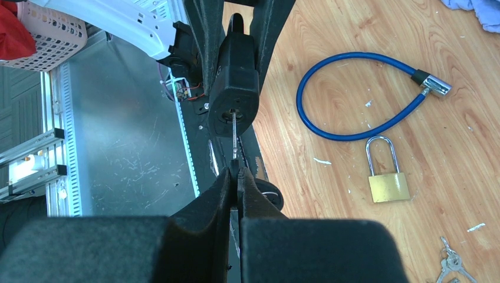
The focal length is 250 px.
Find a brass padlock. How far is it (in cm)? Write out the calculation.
Position in the image: (388, 184)
Opposite edges: (378, 135), (391, 200)
Span in pixels = √((391 − 378)² + (200 − 135)²) = 66 px
Physical span ≈ 11.4 cm
Distance = focal length × physical span ÷ span in pixels = 250 × 11.4 ÷ 66 = 43.2 cm
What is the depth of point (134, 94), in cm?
66.8
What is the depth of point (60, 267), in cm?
3.0
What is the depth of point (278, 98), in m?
0.535
